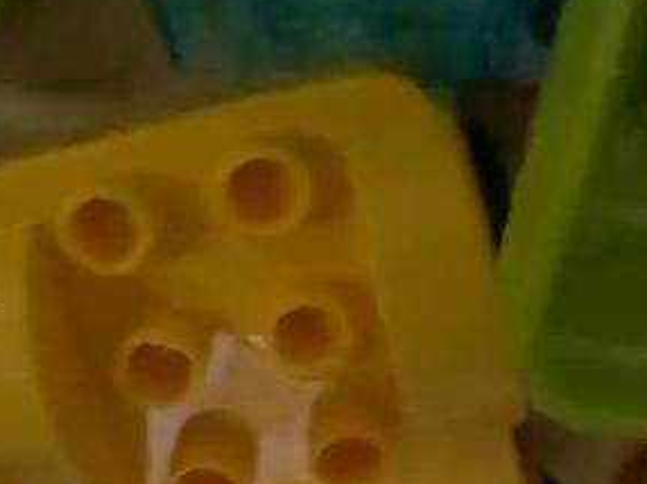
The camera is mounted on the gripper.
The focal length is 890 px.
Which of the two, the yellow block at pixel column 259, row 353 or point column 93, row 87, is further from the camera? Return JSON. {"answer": "point column 93, row 87"}
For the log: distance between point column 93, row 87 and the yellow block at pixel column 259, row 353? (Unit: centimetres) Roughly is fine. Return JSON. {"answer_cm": 4}
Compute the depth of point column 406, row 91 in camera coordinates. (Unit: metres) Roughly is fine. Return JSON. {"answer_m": 0.08}
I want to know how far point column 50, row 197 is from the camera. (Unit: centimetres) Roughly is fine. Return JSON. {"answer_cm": 8}
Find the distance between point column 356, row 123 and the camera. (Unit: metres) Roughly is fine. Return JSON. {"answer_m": 0.08}
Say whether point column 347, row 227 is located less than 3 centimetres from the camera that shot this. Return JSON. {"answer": false}
